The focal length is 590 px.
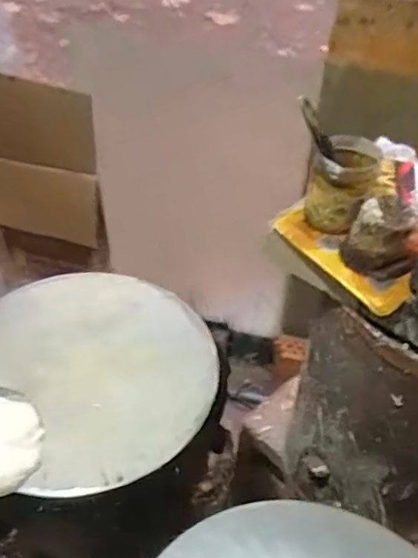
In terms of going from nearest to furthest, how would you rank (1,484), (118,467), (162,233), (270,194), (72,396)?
(1,484) → (118,467) → (72,396) → (270,194) → (162,233)

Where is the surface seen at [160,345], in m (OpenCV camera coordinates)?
(-0.069, 0.095, 0.839)

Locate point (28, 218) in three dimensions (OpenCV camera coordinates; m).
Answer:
(-0.516, -0.169, 1.707)

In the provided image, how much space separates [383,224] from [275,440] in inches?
24.59

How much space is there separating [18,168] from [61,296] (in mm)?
814

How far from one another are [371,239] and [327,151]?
14.8 centimetres

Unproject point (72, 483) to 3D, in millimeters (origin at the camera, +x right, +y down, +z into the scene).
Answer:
(-167, 249, 686)

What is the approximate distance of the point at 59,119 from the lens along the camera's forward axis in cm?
153.6

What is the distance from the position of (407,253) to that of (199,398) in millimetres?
318

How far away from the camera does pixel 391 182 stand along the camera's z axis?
34.73 inches

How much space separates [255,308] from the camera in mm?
1861

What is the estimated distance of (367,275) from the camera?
0.782 m

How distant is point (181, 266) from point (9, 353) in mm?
1132

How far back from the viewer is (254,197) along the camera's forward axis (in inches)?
68.64

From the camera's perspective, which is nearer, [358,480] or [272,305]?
[358,480]

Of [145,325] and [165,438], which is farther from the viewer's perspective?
[145,325]

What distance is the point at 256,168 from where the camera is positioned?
169.8cm

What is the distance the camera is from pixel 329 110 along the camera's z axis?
1.437 metres

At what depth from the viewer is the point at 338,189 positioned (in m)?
0.803

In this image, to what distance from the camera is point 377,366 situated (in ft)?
2.655

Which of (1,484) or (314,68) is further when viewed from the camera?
(314,68)

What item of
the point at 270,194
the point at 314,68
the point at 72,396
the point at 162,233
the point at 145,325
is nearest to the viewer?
the point at 72,396

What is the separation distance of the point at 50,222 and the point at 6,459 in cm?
132.4
